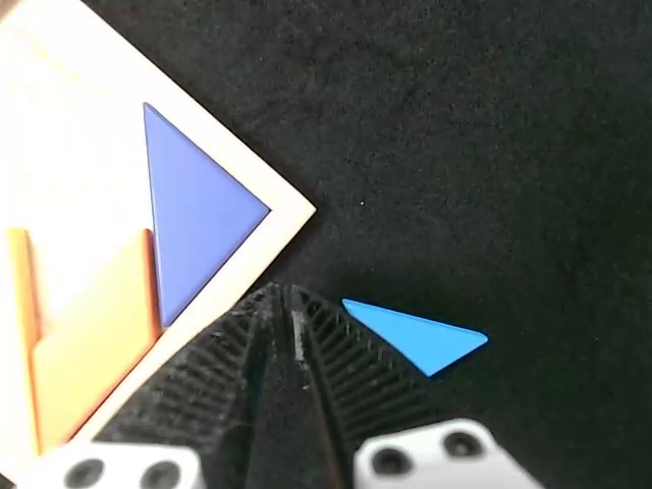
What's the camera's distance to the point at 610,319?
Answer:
15.9 centimeters
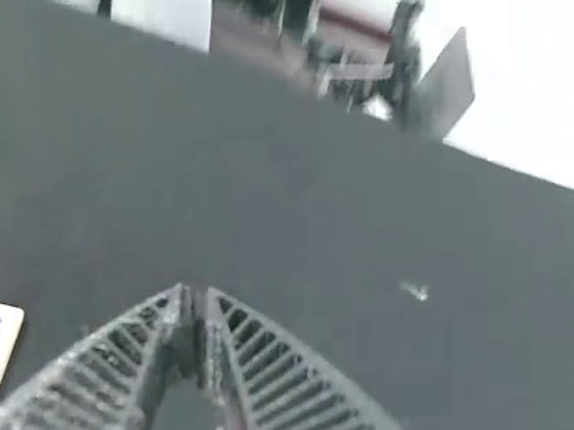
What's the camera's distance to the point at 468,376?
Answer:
42.9 centimeters
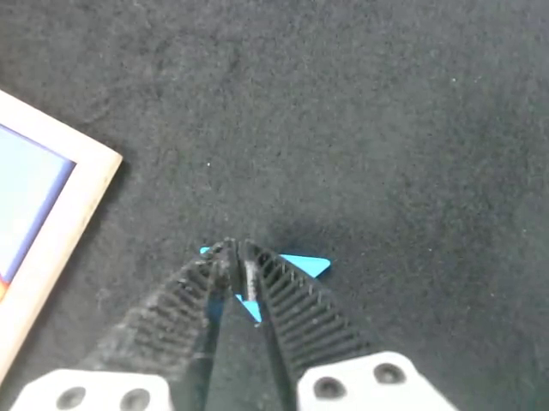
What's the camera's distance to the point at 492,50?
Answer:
15.7 centimeters
